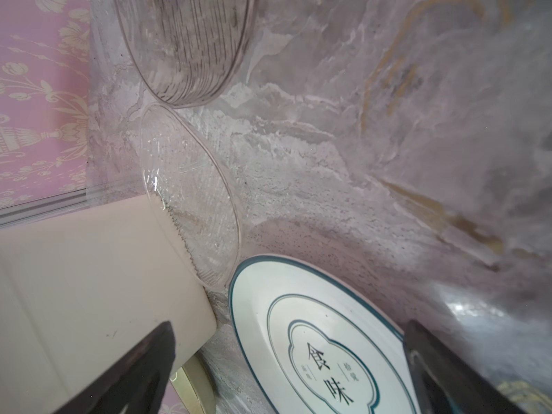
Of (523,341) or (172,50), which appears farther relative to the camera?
(172,50)

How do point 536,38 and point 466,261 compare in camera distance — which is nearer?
point 536,38

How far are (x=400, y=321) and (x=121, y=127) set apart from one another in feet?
1.17

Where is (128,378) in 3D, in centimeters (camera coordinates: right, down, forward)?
(-4.3, 4.7, 7.2)

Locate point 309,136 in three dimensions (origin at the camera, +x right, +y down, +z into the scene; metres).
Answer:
(0.018, -0.035, 0.120)

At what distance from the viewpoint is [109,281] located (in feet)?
0.74

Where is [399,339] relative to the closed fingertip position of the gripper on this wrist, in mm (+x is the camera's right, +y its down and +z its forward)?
(56, 12, 16)

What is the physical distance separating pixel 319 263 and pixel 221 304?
0.17 meters

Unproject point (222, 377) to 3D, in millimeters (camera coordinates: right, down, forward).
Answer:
(-80, 242, 362)

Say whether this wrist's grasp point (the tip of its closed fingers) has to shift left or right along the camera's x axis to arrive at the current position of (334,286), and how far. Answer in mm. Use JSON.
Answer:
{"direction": "right", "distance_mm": 27}

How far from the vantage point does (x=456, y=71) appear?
74 millimetres

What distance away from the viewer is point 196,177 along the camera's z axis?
0.22 meters

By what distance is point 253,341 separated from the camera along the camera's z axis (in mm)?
219

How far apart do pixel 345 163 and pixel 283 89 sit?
0.164 ft

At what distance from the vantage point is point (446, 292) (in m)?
0.10

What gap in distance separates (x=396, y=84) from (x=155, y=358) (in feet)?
0.42

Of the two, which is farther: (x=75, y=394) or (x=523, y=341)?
(x=75, y=394)

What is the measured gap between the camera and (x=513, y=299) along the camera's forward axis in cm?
8.3

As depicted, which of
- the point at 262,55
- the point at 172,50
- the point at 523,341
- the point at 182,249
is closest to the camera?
the point at 523,341

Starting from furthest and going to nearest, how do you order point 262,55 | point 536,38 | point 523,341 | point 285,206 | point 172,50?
point 172,50 > point 285,206 > point 262,55 > point 523,341 > point 536,38

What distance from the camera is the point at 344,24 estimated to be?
0.302 ft

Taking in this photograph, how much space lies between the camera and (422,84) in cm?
8.1

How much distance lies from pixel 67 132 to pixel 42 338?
43.0 centimetres

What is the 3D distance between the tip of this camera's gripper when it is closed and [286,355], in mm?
127

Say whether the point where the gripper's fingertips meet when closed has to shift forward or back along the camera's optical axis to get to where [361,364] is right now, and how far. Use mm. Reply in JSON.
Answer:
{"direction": "forward", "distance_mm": 46}

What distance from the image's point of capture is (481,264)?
0.09m

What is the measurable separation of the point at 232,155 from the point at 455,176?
0.13 m
